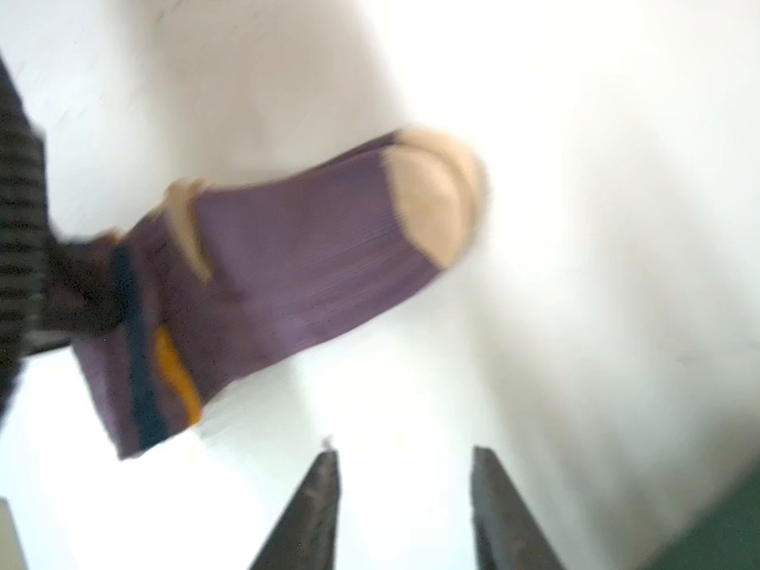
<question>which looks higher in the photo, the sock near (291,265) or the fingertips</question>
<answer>In the photo, the sock near (291,265) appears higher than the fingertips.</answer>
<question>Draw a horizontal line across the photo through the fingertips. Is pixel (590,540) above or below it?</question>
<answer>Pixel (590,540) appears below the fingertips in the photo.</answer>
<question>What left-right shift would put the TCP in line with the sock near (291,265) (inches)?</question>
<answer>2.4 in left, approximately.</answer>
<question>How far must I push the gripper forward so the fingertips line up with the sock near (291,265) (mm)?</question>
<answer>Roughly 132 mm ahead of the tips.</answer>
